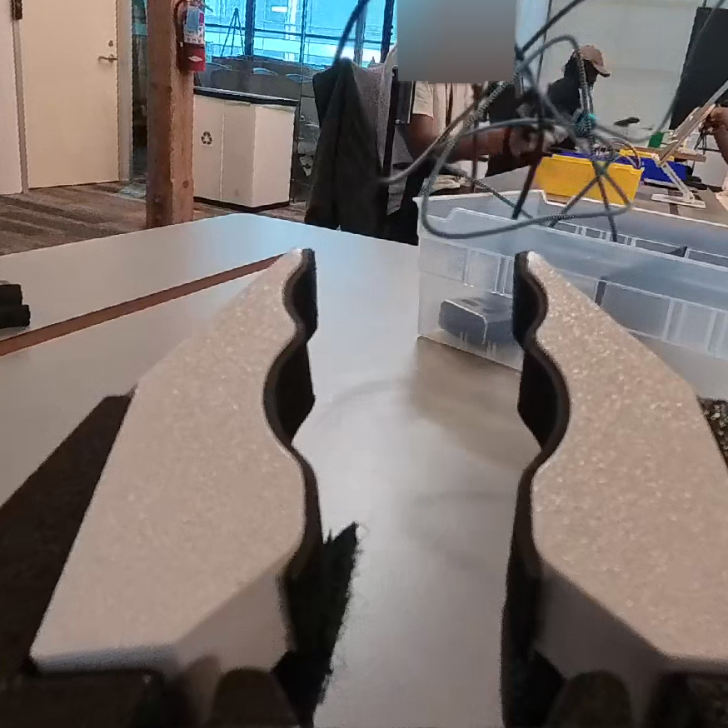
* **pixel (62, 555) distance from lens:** 0.075 m
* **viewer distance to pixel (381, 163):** 2.170 m
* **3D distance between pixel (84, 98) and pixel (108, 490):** 5.368 m
